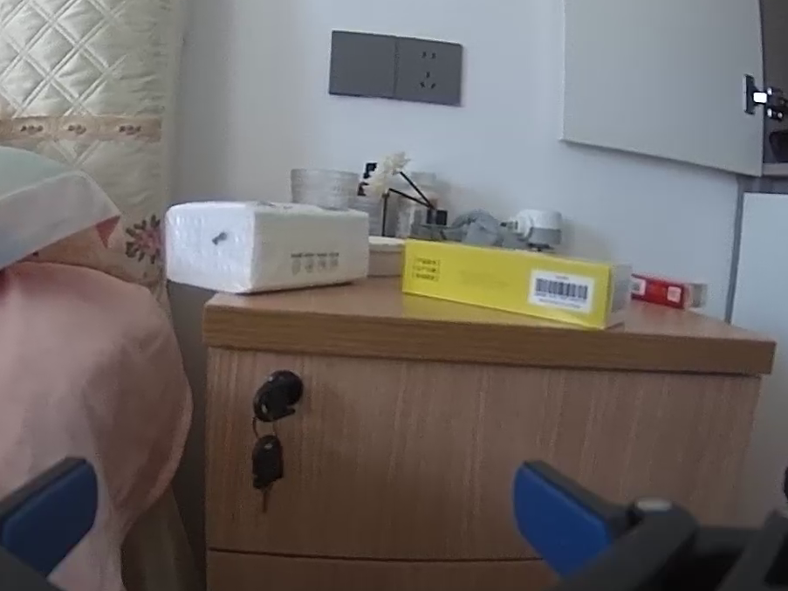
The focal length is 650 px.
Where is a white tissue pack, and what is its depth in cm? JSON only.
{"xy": [232, 248], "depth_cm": 41.7}
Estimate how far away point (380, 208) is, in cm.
76.4
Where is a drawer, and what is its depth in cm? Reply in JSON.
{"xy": [402, 456], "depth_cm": 40.0}
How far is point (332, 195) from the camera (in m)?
0.70
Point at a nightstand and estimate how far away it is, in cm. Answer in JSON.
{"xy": [387, 532], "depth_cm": 41.0}
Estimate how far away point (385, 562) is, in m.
0.41
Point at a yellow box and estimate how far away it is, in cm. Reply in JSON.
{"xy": [572, 291], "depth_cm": 38.6}
